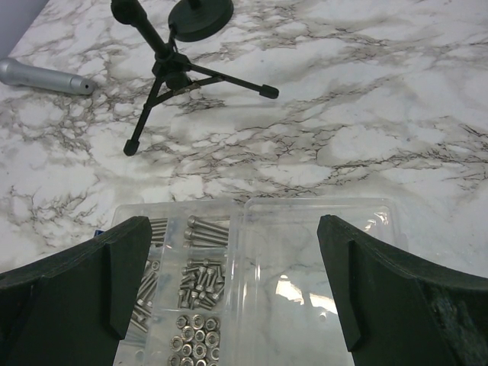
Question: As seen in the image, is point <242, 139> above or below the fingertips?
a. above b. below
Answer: a

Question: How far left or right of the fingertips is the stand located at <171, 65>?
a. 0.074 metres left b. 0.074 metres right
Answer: a

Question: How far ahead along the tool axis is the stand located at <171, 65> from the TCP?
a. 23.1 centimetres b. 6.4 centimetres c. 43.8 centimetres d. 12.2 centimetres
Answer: a

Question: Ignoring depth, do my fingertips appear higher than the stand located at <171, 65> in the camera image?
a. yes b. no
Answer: b

